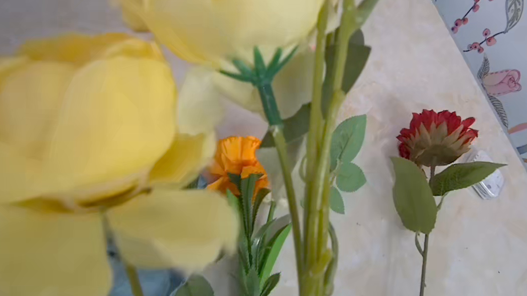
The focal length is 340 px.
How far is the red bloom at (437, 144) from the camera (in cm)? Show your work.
Real size ≈ 6.0 cm
Edge pixels: (437, 113), (437, 165)
Size in the image = 165 - 113 = 52 px
Distance = focal length · real size / size in the image = 340 · 6.0 / 52 = 39.2 cm
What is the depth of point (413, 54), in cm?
54.5
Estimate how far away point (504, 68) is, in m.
0.655
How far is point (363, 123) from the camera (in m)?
0.354
